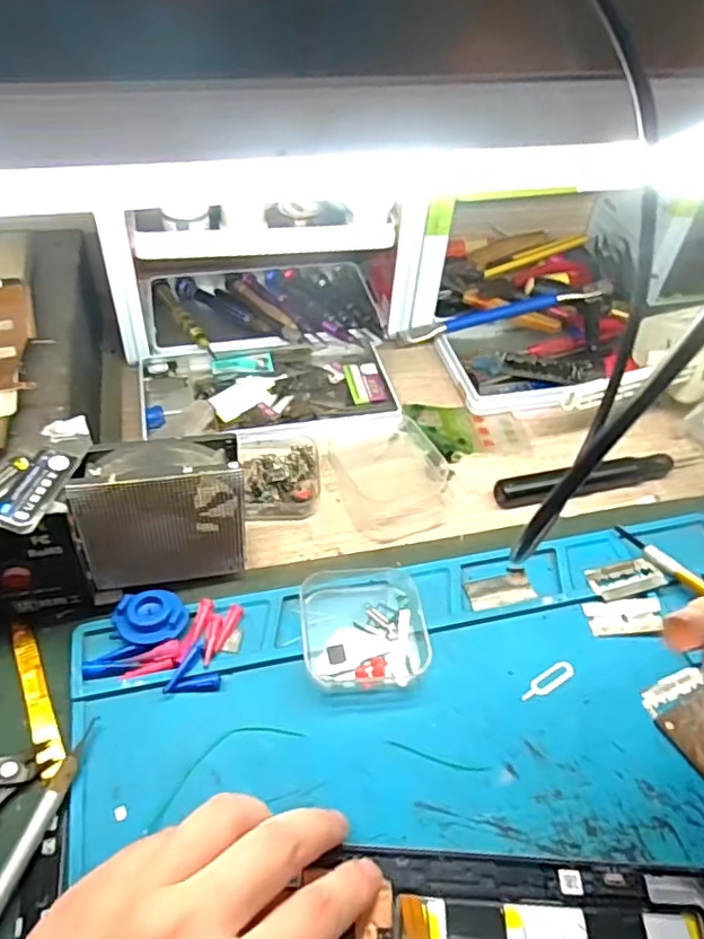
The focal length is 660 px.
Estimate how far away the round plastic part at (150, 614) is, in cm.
33.7
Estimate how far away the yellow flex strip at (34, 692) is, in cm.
31.6
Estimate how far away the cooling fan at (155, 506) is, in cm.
33.6
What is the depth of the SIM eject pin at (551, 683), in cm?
33.0
